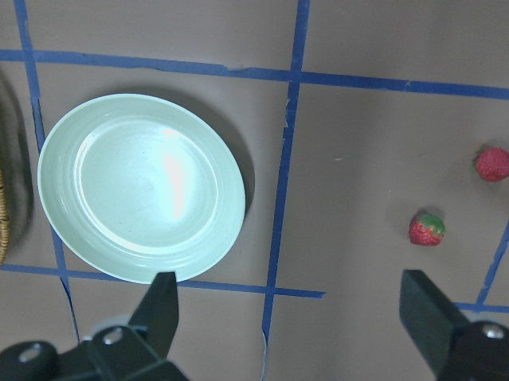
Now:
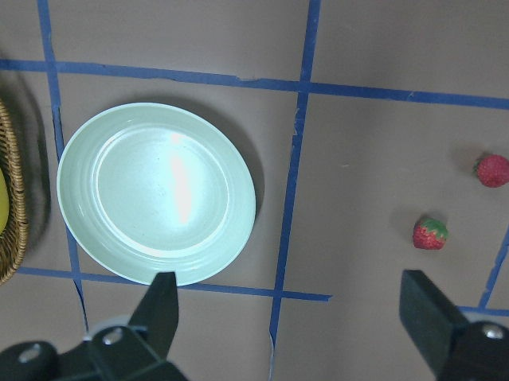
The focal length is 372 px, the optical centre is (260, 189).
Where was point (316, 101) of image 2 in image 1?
[308, 91]
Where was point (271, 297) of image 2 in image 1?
[263, 294]
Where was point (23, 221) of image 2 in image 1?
[3, 218]
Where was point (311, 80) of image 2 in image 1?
[303, 69]
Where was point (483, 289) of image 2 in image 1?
[481, 285]
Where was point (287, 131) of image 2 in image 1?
[278, 123]
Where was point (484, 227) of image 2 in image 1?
[483, 223]
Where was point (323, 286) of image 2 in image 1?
[316, 283]
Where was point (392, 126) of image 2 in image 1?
[387, 117]
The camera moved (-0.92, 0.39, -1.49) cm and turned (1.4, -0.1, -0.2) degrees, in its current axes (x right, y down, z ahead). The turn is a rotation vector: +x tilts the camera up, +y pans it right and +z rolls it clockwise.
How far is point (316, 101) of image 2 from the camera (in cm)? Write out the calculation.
Same point in image 1: (308, 91)
Lens distortion: small
Corrected for the turn = (308, 91) rotated by (-1.4, 0.1, 0.2) degrees = (309, 101)
Parallax in x = 309 - 316 = -7 px, too small to triangulate
Estimated depth ≈ 35.0 cm
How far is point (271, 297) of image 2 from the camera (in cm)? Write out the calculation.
Same point in image 1: (263, 294)
Lens distortion: small
Corrected for the turn = (263, 294) rotated by (-1.4, 0.1, 0.2) degrees = (263, 304)
Parallax in x = 263 - 271 = -8 px, too small to triangulate
Estimated depth ≈ 43.7 cm
